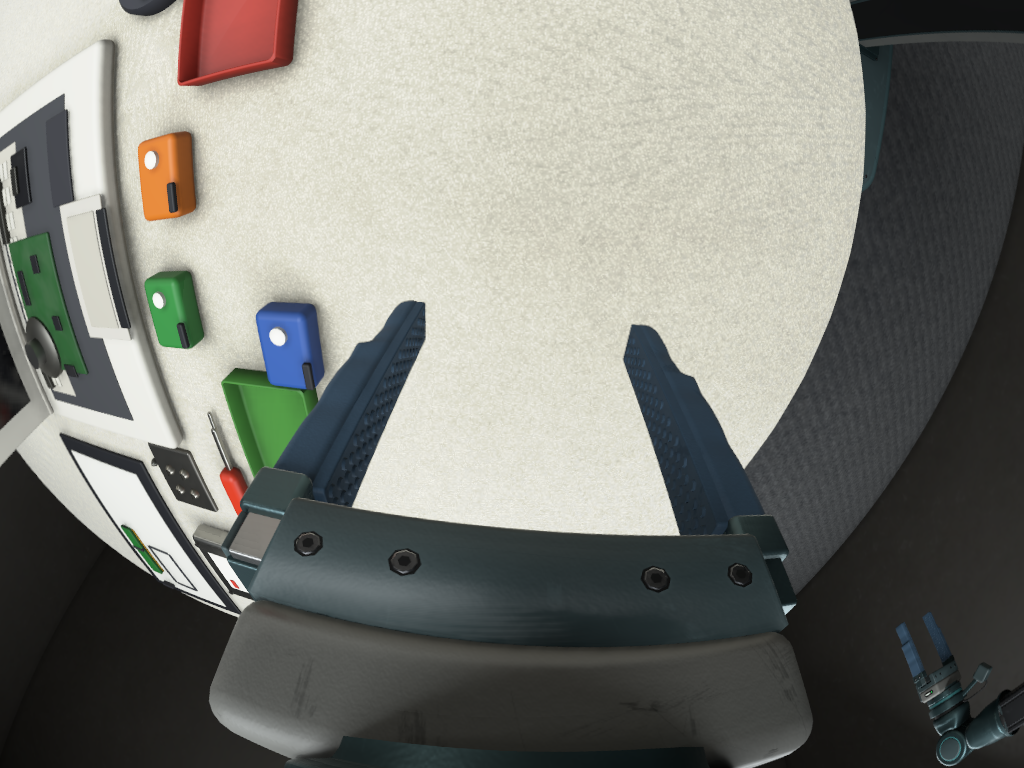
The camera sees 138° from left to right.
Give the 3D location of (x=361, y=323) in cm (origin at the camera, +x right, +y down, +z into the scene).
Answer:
(-12.7, -5.1, 34.1)

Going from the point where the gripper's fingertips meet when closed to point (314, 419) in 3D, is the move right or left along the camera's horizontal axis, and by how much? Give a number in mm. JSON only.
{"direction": "left", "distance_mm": 54}

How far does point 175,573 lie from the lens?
652 mm

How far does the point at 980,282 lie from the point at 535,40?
6.387ft

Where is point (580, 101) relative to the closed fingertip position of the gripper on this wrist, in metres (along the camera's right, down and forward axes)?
(0.041, -0.172, 0.076)

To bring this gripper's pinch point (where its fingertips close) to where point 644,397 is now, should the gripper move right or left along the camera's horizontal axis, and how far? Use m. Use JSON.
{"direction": "right", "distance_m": 0.038}

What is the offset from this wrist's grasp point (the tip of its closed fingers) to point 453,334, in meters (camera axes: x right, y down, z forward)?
(-0.054, -0.019, 0.178)

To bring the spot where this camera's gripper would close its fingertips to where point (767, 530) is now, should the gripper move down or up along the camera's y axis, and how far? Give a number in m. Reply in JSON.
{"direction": "down", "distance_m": 0.052}

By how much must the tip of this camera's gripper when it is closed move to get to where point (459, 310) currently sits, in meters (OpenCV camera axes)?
(-0.048, -0.037, 0.166)

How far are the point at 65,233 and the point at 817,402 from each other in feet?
6.036

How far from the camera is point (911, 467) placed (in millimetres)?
1318

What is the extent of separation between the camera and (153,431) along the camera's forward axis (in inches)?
15.49

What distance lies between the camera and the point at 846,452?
134.3 centimetres

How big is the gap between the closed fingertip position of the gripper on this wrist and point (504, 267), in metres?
0.160

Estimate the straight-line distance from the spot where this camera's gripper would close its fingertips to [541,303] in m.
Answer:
0.166

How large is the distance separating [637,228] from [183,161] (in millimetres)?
375

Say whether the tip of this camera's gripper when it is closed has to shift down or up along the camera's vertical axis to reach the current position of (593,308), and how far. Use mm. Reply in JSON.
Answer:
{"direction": "up", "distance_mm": 38}

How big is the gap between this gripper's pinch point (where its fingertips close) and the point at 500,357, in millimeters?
188

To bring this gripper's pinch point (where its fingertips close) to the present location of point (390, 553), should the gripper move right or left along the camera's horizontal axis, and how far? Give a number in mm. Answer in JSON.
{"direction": "left", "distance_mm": 24}

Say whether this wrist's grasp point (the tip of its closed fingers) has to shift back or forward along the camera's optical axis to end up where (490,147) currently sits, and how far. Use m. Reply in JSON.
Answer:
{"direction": "forward", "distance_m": 0.097}
